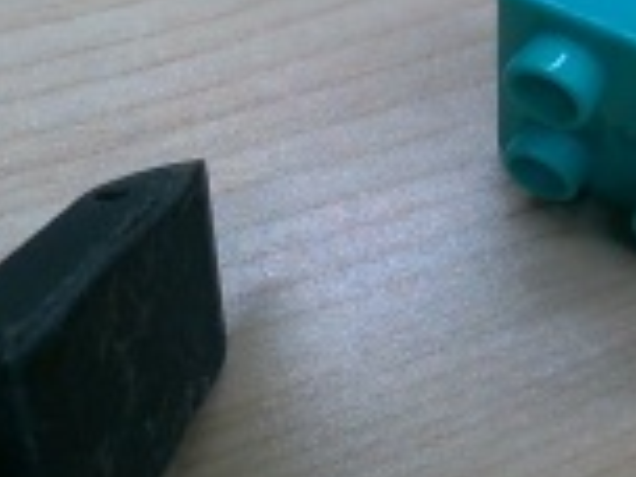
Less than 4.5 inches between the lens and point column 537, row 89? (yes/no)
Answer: yes
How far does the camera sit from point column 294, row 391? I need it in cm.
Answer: ~10 centimeters
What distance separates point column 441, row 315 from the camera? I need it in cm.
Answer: ~10 centimeters
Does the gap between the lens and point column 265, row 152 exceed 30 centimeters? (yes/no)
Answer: no
